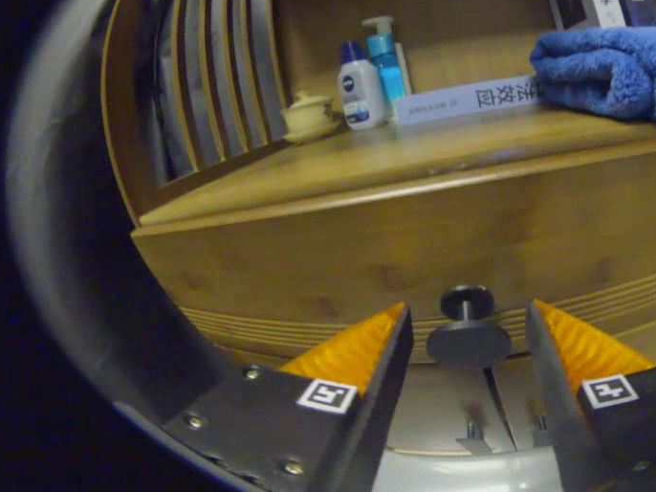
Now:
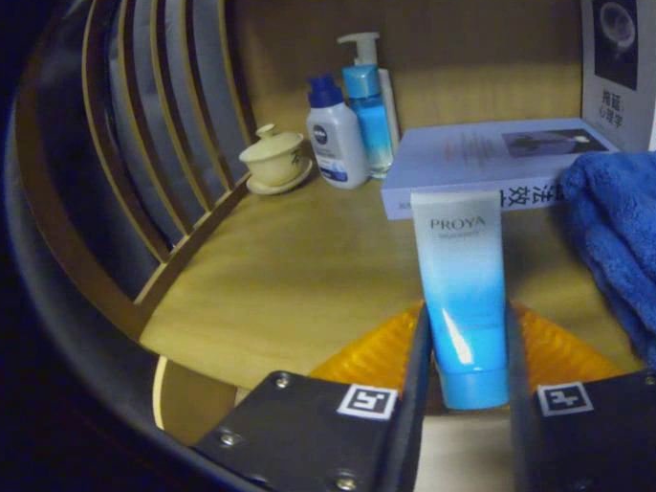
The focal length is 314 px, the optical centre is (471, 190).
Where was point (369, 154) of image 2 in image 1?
[388, 104]
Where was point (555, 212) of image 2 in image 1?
[539, 103]
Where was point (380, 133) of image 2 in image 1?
[396, 88]
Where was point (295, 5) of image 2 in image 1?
[327, 6]
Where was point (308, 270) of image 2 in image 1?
[327, 150]
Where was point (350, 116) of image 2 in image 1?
[372, 69]
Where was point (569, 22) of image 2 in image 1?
[538, 0]
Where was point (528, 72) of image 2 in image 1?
[513, 40]
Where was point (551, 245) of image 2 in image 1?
[533, 110]
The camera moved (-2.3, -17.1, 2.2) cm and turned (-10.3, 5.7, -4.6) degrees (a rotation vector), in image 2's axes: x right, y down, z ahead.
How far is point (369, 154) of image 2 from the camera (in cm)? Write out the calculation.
In image 1: (388, 104)
Lens distortion: too large to triangulate
Depth: about 33.2 cm
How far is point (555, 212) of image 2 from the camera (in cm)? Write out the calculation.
In image 1: (539, 103)
Lens distortion: too large to triangulate
Depth: about 26.4 cm
